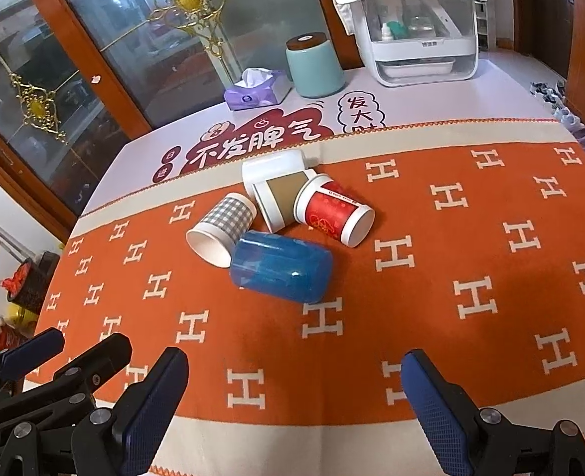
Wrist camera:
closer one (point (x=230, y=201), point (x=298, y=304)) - point (x=298, y=304)
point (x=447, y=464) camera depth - 6.3 cm
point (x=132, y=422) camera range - 6.6 cm
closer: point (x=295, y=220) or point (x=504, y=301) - point (x=504, y=301)
